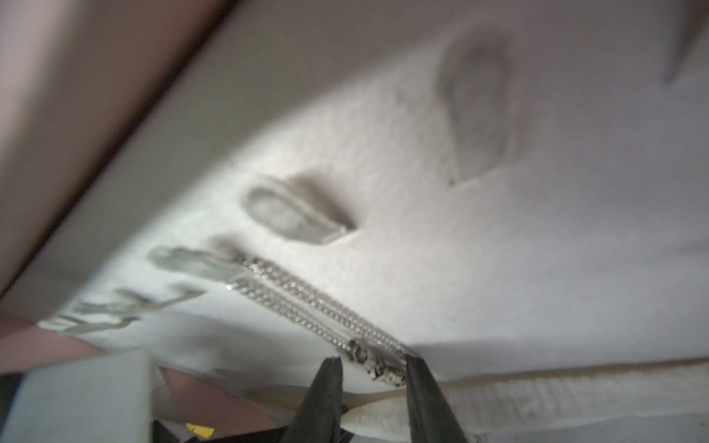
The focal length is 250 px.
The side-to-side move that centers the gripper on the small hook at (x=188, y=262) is 0.049 meters left.
